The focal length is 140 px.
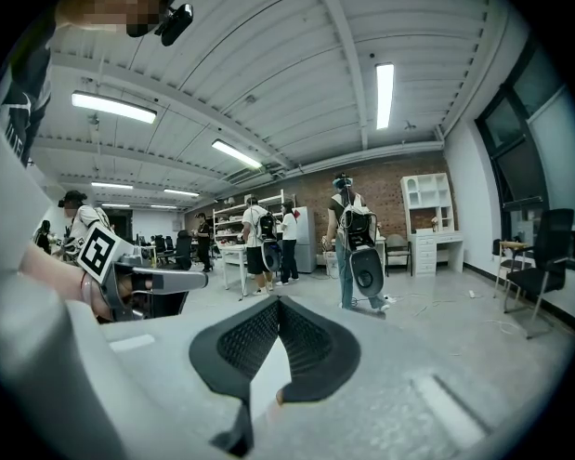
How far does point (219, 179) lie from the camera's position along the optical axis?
12.811 feet

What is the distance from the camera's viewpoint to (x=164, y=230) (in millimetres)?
5132

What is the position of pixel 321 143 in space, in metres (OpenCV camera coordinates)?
(0.785, -1.938, 2.831)

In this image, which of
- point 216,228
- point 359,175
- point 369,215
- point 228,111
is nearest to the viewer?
point 369,215

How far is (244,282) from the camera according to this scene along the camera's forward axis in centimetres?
215.9

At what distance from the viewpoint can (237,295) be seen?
7.026ft

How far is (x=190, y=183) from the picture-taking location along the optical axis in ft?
13.827

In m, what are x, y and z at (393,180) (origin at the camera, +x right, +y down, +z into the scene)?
(2.397, -1.098, 2.669)

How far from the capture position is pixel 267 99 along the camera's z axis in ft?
5.230

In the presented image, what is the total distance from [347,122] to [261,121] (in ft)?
5.162

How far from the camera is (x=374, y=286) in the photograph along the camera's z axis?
1209 mm

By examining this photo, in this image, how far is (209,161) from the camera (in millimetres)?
3101

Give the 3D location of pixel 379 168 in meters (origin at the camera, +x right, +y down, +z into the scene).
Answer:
(2.147, -1.413, 2.802)

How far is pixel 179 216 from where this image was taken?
569.1 cm

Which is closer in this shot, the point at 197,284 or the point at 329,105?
the point at 197,284

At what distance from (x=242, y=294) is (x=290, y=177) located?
3.142 meters

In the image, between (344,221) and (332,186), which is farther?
(332,186)

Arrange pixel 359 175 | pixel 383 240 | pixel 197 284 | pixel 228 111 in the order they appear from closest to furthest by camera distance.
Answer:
pixel 197 284 < pixel 228 111 < pixel 383 240 < pixel 359 175

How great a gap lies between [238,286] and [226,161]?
3.041 meters

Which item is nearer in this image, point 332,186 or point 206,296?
point 206,296

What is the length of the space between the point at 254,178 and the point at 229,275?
280.5cm

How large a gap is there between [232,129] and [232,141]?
1.905 ft

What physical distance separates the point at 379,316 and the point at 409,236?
2017 millimetres
